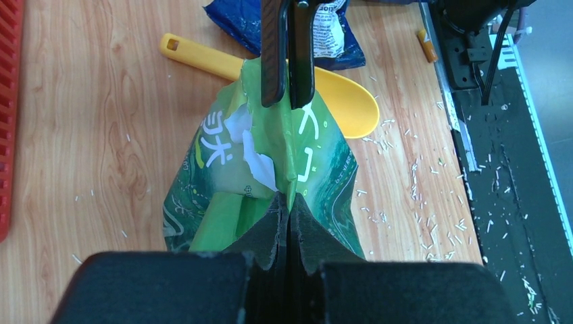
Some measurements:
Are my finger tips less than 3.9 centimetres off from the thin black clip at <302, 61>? No
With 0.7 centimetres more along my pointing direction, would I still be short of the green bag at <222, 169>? Yes
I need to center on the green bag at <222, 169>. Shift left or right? Left
